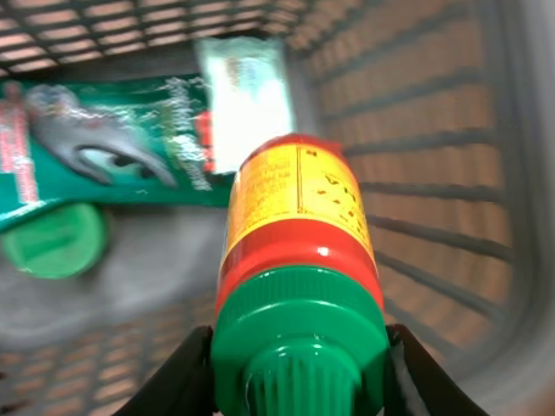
### Tell me whether the spot at pixel 140,189 is closer to the camera than the spot at pixel 439,78. Return a boolean.
False

### Tell me which of the spot at pixel 146,297 and the spot at pixel 4,168 is more distant from the lens. Answer in a sentence.
The spot at pixel 146,297 is deeper.

### Which one is more in the foreground, the spot at pixel 291,94 or the spot at pixel 452,204? Tell me briefly.
Looks like the spot at pixel 452,204.

### Roughly how far is the spot at pixel 140,189 from the spot at pixel 439,78 in the actual scene? Tell me briefly.
8.8 inches

### Where along the depth axis is the spot at pixel 127,308, counting from the camera? Tell me briefly.
Close to 15.0 inches.

### Let me check the distance from the spot at pixel 291,94 to the spot at pixel 452,204. Tell me briefly.
Close to 8.1 inches.

